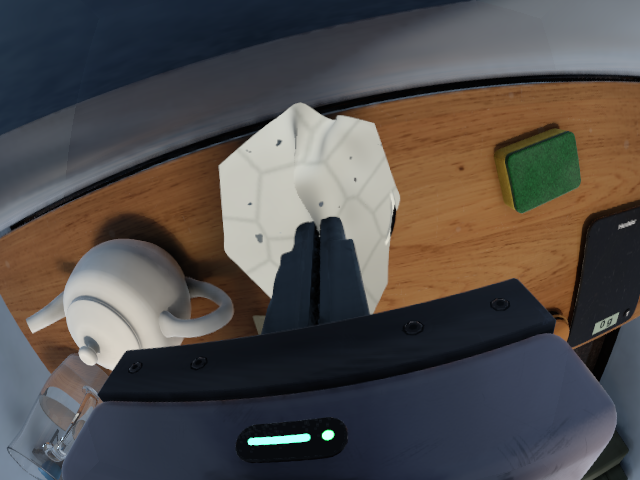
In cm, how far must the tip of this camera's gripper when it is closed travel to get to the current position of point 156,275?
17.8

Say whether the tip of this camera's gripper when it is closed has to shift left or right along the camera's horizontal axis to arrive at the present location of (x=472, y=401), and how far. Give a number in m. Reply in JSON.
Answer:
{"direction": "right", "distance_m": 0.023}

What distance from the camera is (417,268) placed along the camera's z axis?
0.35 metres

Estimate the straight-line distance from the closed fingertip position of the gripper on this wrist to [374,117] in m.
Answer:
0.16

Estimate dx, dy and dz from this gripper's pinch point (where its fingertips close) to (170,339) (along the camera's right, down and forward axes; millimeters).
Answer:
(-143, 95, 91)

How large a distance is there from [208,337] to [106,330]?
0.558 feet

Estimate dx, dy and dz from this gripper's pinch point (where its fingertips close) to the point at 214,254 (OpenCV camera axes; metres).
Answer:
(-0.117, 0.016, 0.158)

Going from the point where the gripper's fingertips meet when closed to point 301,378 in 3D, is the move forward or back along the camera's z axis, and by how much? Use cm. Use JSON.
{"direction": "back", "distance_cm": 12.5}

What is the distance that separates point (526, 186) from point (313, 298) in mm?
276

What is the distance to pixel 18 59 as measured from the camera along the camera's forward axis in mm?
184

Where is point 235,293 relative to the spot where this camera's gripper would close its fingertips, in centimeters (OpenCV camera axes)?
(-9.8, 6.2, 17.8)

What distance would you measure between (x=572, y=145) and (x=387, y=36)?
361 mm

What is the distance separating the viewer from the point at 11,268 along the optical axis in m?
0.36

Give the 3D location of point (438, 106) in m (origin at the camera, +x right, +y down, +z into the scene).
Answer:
(0.114, -0.128, 0.282)

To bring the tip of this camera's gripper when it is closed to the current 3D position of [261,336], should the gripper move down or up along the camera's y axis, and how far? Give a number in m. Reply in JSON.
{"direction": "down", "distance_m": 0.024}

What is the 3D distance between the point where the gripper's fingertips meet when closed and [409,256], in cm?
18.6

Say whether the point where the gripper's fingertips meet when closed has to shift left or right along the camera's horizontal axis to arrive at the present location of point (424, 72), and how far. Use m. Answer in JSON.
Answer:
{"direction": "right", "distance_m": 0.029}

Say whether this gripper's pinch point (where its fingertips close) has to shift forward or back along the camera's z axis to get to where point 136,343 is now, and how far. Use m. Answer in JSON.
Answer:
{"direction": "forward", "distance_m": 0.060}

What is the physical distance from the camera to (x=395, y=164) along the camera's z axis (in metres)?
0.31

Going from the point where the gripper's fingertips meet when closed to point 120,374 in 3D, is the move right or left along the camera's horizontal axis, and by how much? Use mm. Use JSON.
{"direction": "left", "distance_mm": 55}
